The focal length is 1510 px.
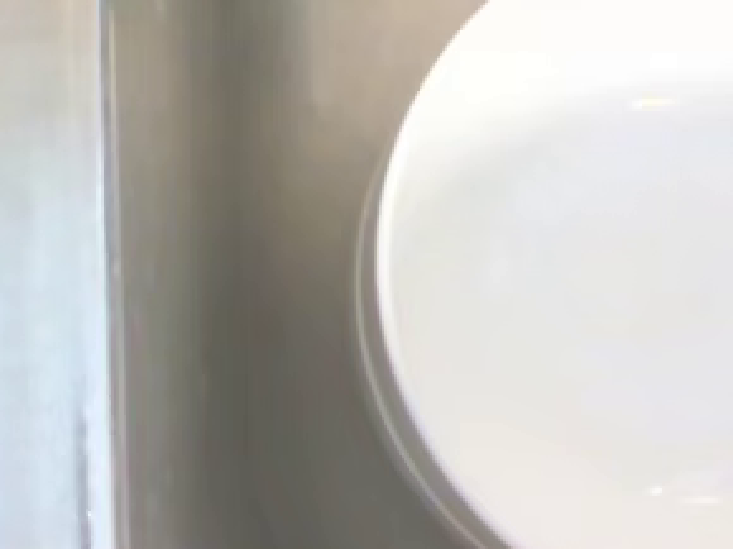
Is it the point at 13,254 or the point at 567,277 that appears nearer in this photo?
the point at 13,254

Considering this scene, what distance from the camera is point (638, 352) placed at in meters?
0.348

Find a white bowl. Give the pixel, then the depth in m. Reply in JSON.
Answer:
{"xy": [724, 279], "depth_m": 0.350}

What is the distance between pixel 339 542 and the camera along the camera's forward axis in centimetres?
41.0

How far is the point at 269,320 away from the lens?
1.352ft

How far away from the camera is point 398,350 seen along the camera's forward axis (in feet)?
1.077

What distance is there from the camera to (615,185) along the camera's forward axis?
349 mm

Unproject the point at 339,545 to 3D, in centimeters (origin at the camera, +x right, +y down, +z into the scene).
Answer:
(-0.7, 7.3, 41.0)

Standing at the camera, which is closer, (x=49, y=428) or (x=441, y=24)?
(x=49, y=428)

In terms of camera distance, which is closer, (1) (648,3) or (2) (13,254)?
(2) (13,254)

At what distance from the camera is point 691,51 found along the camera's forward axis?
342mm

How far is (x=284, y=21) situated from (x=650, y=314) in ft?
0.443

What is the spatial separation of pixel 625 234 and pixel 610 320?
2.0 centimetres

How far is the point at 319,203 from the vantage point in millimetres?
414

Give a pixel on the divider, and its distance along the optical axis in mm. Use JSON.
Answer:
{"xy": [6, 307], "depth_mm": 220}

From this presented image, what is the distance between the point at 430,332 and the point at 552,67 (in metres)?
0.065

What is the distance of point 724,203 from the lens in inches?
13.80

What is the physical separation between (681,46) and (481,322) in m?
0.075

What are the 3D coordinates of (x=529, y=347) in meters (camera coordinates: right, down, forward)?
(0.037, 0.017, 0.345)
